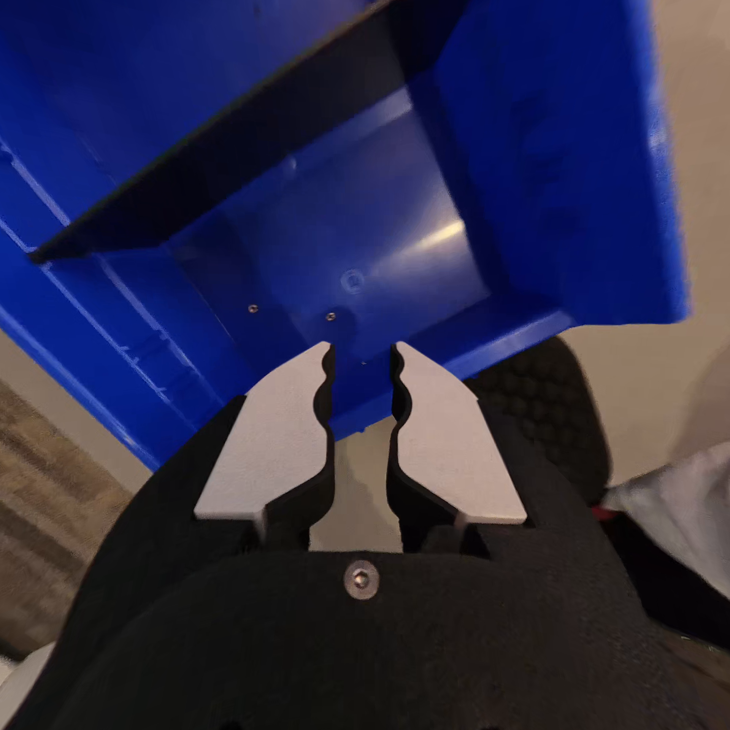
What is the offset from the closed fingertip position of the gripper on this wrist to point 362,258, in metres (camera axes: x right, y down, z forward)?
(0.000, -0.060, 0.050)

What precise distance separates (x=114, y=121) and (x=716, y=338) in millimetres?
413

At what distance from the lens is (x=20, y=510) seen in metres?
1.219

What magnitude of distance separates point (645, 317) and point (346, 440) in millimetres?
196

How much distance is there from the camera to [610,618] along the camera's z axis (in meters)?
0.049

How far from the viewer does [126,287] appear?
0.151 m

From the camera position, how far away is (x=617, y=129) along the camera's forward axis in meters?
0.097

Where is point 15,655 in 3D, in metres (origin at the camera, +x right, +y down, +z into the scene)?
(-1.768, 1.472, 1.551)

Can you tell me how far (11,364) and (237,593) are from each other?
0.941 feet

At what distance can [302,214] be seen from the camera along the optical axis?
0.184m

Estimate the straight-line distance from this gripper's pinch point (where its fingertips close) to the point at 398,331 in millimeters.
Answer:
74

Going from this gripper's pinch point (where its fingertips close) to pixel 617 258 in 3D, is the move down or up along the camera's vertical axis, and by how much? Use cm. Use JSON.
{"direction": "up", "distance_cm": 3.4}

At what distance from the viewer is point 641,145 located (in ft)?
0.305

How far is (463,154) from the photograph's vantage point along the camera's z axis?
17.4 centimetres

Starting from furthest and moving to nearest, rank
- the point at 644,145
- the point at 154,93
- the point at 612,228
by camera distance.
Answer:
the point at 154,93
the point at 612,228
the point at 644,145

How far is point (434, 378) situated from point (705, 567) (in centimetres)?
50.8

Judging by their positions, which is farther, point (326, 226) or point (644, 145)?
point (326, 226)

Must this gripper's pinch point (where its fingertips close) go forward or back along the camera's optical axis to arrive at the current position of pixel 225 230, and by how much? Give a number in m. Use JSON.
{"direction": "forward", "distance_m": 0.041}

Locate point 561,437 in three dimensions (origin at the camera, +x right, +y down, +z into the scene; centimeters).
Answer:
(14.7, 5.4, 22.9)

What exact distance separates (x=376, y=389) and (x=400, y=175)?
0.126m

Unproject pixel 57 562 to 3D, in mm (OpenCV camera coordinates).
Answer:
(-1346, 864, 1339)

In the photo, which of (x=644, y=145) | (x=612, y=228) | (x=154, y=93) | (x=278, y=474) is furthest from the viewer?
(x=154, y=93)

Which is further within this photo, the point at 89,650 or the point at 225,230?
the point at 225,230

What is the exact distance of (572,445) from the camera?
0.232 meters

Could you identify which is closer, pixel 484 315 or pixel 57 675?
pixel 57 675

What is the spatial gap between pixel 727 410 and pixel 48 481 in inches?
71.02

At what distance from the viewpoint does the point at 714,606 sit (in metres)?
0.404
